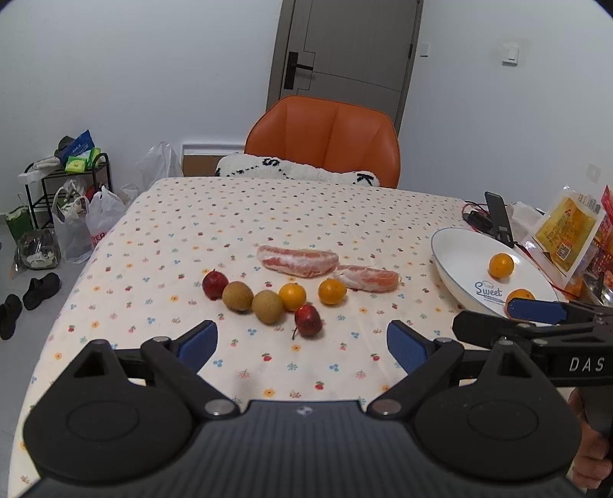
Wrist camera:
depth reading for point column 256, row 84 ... 1416 mm
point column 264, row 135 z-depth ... 811 mm
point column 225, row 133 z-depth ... 1550 mm
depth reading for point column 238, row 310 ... 243 mm
